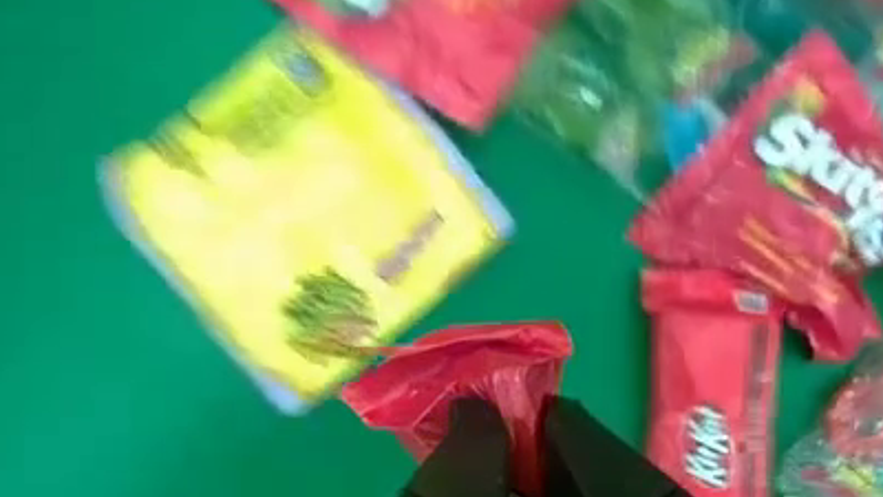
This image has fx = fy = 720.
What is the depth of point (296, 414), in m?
0.191
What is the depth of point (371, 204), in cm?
19.0
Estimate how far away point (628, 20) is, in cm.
19.7
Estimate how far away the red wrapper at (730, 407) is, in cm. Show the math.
Actual size ~ 3.1 cm
Edge pixels: (654, 407), (773, 407)
Size in the image = 773 - 654 = 119 px
Depth = focal length * actual size / size in the image = 720 * 3.1 / 119 = 18.8 cm
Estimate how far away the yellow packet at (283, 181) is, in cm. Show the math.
Actual size ~ 8.1 cm
Edge pixels: (206, 92), (407, 324)
Size in the image = sqrt((407 - 206)**2 + (324 - 92)**2) = 307 px
Depth = focal length * actual size / size in the image = 720 * 8.1 / 307 = 19.0 cm
